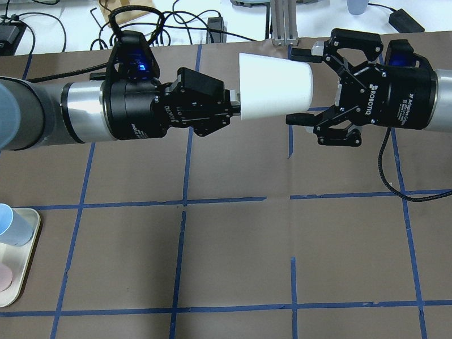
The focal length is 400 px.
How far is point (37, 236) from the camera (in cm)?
87.0
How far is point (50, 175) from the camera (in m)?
0.944
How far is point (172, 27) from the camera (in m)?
1.196
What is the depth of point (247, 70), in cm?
44.5
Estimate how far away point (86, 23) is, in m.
1.255
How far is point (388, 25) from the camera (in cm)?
117.7
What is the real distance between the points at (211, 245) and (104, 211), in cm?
26.7
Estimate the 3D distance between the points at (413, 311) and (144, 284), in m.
0.547
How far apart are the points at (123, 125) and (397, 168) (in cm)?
62.2
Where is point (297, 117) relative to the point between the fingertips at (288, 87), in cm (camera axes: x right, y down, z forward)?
1.2, 3.1, 2.7
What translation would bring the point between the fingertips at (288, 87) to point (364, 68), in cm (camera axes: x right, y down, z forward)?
8.9, -1.3, -3.2
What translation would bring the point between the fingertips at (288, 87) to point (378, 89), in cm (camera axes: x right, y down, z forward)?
10.9, 0.8, -1.9
